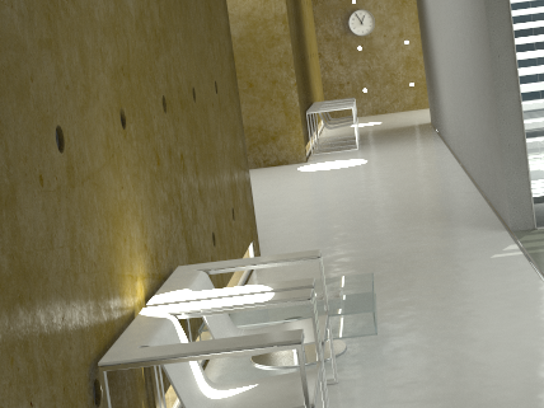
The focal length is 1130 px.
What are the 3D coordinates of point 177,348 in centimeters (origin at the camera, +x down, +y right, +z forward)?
(50, -33, 401)

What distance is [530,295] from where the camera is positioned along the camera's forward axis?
6.77 m

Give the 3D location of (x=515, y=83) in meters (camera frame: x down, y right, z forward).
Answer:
(-0.94, 1.90, 8.68)

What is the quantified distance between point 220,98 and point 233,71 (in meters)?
0.96

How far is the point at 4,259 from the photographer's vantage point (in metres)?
3.24

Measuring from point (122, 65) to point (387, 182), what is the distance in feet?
26.4

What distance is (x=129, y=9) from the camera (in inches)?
208

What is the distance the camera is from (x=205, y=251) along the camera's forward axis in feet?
21.8

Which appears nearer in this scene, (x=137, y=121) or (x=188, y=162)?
(x=137, y=121)

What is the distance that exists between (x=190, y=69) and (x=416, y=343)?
7.05 feet

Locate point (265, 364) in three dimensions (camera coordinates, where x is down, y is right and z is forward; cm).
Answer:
(85, -3, 609)

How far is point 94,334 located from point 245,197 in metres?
4.74

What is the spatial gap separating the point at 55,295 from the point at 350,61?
20.4 m

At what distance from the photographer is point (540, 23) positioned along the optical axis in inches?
339

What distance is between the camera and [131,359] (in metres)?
3.97

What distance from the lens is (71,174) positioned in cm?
402

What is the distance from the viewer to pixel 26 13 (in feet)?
12.1

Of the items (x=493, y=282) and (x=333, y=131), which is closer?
(x=493, y=282)

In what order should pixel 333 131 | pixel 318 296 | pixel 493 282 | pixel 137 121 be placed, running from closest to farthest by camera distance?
1. pixel 137 121
2. pixel 318 296
3. pixel 493 282
4. pixel 333 131

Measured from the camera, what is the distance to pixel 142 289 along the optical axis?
492 centimetres

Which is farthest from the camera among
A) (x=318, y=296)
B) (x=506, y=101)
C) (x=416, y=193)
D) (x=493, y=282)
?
(x=416, y=193)

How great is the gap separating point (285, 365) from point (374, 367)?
1.67 feet

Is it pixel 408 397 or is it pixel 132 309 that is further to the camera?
pixel 408 397
